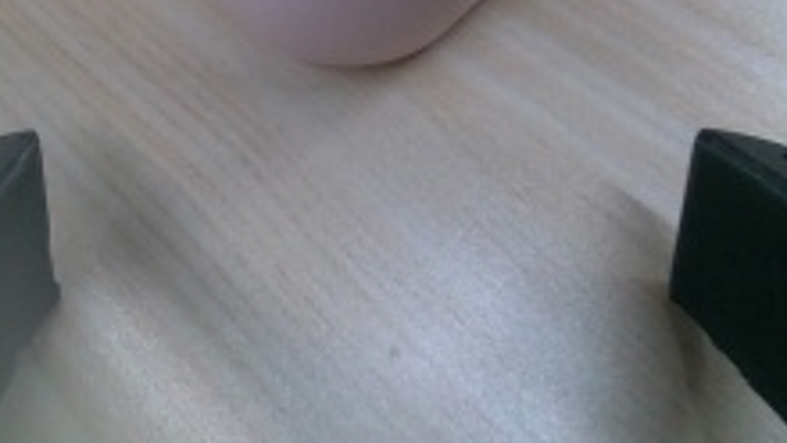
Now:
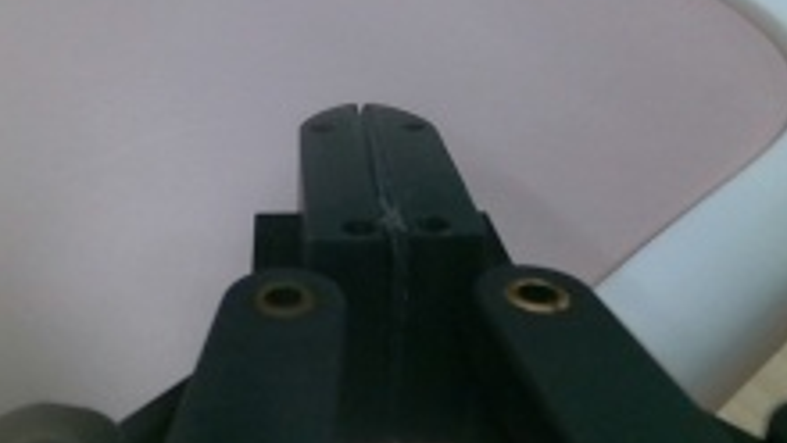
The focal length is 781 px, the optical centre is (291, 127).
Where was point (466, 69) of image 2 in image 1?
out of view
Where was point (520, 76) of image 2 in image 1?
out of view
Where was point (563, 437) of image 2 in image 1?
on the gripper
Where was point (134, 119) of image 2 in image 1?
out of view
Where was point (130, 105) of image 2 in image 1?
out of view
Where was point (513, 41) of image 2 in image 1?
out of view
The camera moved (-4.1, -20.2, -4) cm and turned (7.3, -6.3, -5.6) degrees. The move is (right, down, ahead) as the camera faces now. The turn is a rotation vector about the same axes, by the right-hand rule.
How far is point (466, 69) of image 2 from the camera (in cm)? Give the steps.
Same point in image 1: out of view, so can't triangulate
Depth by eye: about 11.3 cm
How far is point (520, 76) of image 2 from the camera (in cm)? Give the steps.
Same point in image 1: out of view, so can't triangulate
Depth by eye: about 11.0 cm
